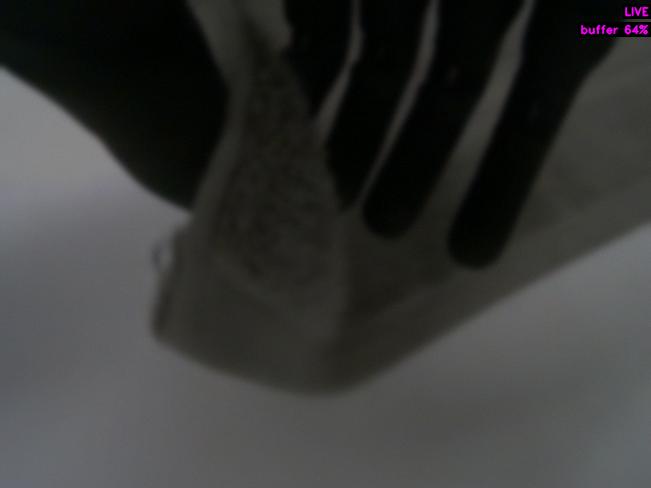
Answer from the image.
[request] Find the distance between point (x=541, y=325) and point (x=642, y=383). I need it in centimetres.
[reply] Roughly 6.3 centimetres.
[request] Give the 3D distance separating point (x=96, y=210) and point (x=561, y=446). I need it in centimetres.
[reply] Roughly 27.0 centimetres.
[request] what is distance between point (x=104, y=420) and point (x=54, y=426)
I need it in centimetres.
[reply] Roughly 2.4 centimetres.
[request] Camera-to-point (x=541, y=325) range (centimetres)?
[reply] Roughly 25.0 centimetres.
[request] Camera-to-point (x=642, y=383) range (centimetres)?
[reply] Roughly 24.9 centimetres.
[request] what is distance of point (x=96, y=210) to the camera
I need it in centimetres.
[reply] Roughly 24.5 centimetres.
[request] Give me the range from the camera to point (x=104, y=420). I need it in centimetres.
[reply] Roughly 22.7 centimetres.
